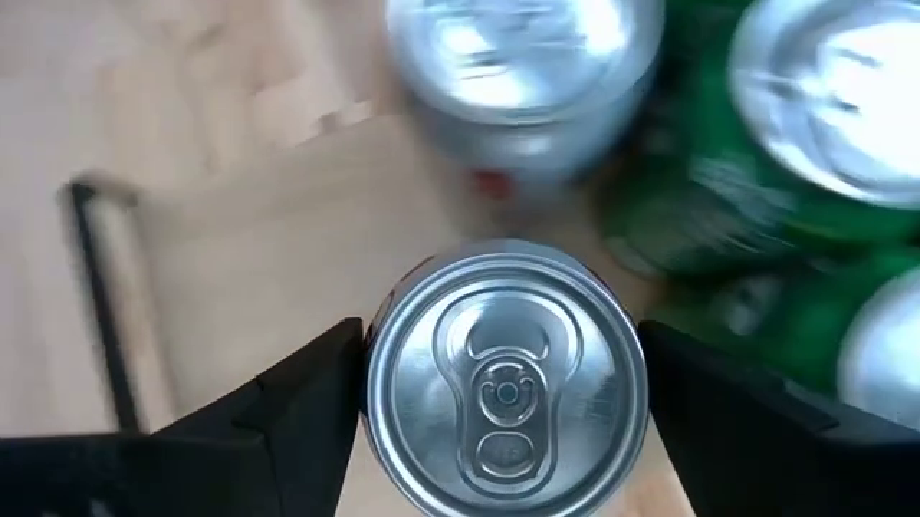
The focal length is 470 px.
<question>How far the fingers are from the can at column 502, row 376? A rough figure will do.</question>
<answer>2 centimeters</answer>
